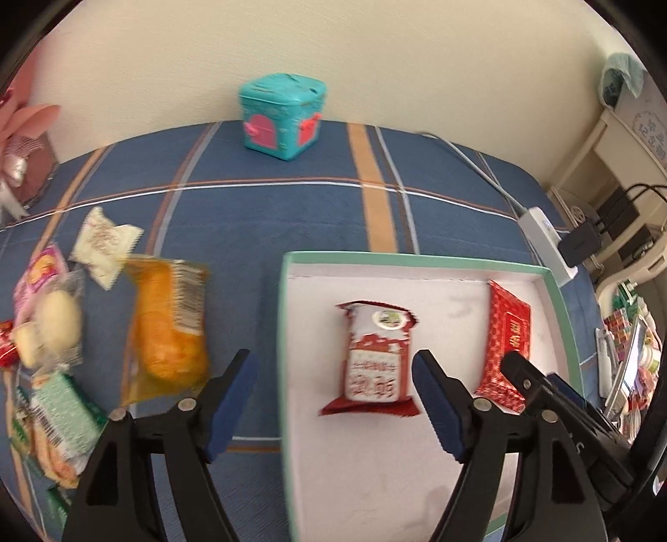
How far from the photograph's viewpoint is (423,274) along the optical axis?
21.0 cm

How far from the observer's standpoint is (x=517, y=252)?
0.862ft

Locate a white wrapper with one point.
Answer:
(106,244)

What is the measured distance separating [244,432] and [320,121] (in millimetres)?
387

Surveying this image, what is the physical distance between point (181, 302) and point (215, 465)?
113 mm

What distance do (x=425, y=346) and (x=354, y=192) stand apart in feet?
0.534

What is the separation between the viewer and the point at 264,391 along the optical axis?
15.9cm

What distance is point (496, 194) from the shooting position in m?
0.311

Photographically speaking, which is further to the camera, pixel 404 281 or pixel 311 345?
pixel 404 281

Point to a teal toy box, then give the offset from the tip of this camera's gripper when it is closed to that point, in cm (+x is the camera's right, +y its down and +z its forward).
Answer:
(282, 119), offset (-5.1, -20.4, 8.5)

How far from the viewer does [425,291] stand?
0.210 metres

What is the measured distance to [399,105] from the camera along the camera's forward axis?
306 millimetres

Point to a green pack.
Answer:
(63, 421)

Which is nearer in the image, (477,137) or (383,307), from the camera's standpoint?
(383,307)

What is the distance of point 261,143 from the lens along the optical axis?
0.254 m

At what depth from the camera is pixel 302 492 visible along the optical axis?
0.422 feet

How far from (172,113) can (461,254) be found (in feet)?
1.439

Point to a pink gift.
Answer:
(21, 159)

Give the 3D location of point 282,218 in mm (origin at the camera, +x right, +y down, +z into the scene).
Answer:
(-45, -61, 222)

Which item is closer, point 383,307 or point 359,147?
point 383,307

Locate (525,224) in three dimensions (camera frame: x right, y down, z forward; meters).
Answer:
(0.275, -0.089, 0.282)

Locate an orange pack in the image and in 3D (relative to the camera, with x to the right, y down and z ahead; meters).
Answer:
(171, 325), at (-0.093, 0.023, 0.126)

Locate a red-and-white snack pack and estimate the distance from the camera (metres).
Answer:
(377, 359), 0.153 metres
